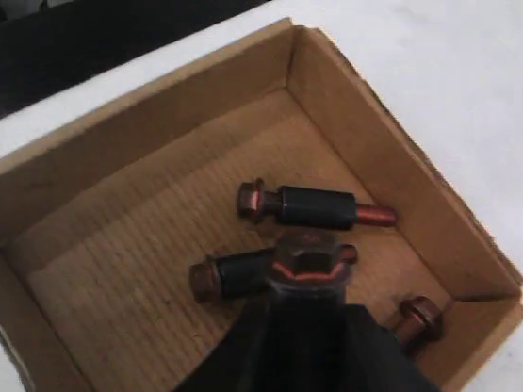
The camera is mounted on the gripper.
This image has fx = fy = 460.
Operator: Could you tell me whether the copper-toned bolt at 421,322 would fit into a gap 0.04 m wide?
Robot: Yes.
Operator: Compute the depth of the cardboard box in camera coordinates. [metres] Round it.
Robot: 0.20 m.
